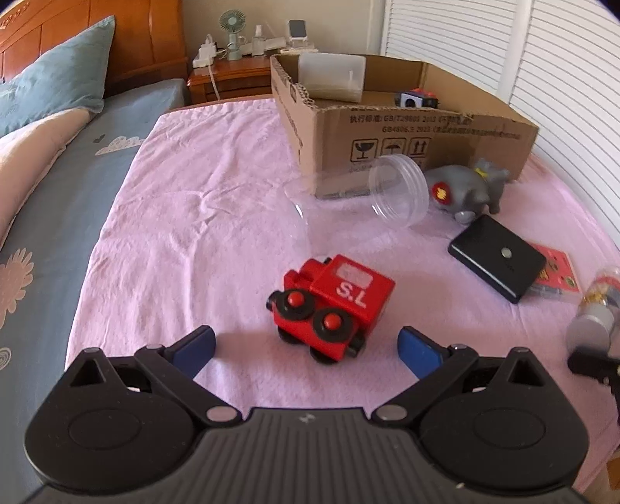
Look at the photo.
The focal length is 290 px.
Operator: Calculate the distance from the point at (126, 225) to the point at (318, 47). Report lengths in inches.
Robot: The point at (126, 225) and the point at (318, 47) sit about 48.5 in from each other.
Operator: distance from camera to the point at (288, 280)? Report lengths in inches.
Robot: From the viewpoint of this photo, the point at (288, 280) is 5.7 in away.
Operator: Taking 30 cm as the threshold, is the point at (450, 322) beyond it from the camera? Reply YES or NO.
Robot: NO
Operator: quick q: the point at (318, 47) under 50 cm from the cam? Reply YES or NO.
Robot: NO
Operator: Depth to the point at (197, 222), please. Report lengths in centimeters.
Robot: Looking through the camera, the point at (197, 222) is about 20.8 cm away.
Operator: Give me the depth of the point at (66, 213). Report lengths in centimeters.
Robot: Along the camera's viewing axis, the point at (66, 213) is 34.2 cm out.
